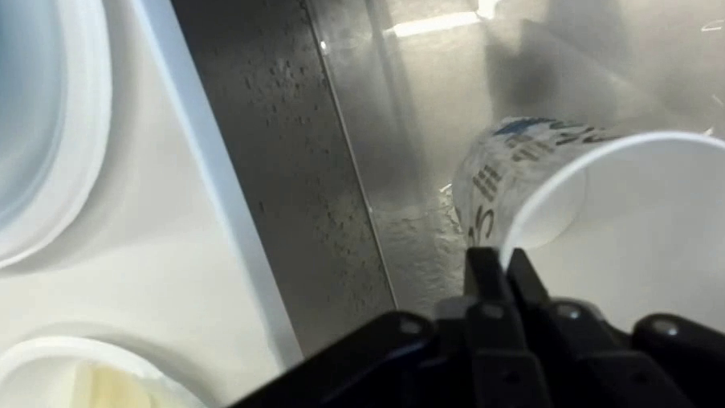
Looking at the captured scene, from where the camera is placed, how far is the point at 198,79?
0.245 m

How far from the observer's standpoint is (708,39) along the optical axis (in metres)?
0.313

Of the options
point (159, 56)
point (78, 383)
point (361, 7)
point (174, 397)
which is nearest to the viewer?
point (159, 56)

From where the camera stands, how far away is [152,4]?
227 millimetres

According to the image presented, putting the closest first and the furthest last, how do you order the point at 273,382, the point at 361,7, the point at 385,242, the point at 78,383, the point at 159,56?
the point at 273,382, the point at 159,56, the point at 78,383, the point at 361,7, the point at 385,242

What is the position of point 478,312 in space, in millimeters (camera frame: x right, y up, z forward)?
(25, -24, 127)

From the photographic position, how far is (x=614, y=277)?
21.3 centimetres

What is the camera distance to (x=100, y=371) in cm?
30.6

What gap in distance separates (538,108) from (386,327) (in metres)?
0.265

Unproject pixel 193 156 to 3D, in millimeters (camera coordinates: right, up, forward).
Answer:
(-67, 19, 237)

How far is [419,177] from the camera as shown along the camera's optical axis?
0.386 meters

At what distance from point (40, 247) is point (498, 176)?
0.207 m

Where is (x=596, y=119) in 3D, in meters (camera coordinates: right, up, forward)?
(0.138, 0.050, 0.344)

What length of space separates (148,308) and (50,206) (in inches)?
2.43

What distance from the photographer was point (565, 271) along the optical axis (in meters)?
0.236

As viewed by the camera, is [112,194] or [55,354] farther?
[55,354]

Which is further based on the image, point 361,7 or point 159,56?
point 361,7

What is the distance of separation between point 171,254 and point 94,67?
8.2 centimetres

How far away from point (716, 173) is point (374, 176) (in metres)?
0.247

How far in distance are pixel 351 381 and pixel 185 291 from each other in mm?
183

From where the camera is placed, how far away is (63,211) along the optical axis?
0.850ft

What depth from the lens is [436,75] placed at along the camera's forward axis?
0.358 meters

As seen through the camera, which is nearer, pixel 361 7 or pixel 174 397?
pixel 174 397
